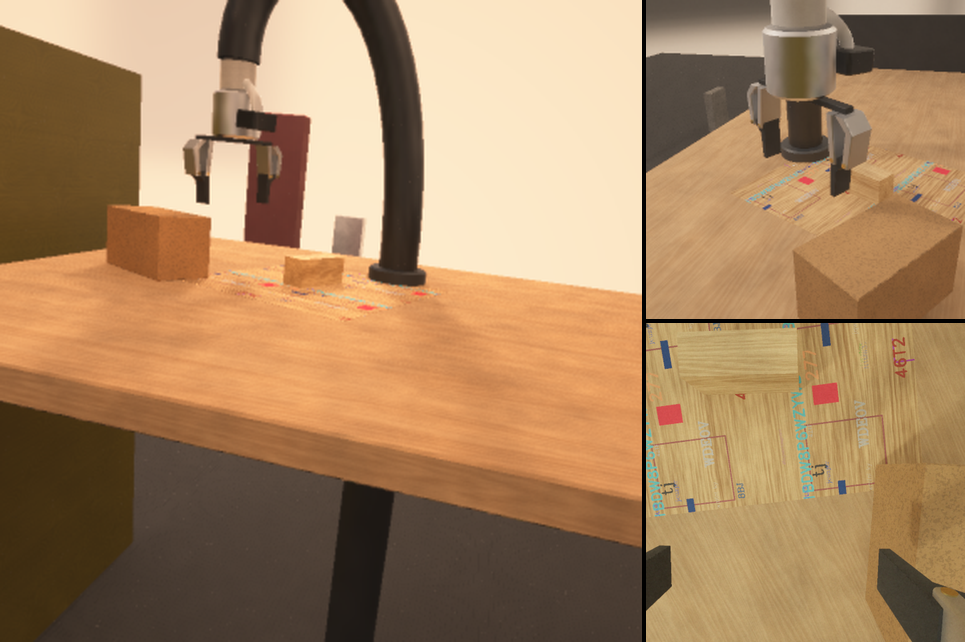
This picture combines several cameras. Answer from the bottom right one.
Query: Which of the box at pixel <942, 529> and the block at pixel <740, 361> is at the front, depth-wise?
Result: the box
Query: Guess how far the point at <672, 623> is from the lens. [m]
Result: 0.206 m
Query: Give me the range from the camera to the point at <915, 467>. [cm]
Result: 12.6 cm
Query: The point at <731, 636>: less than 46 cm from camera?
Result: yes
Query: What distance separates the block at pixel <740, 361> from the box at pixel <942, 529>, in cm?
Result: 17.7 cm
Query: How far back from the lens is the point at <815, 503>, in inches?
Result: 7.8 in
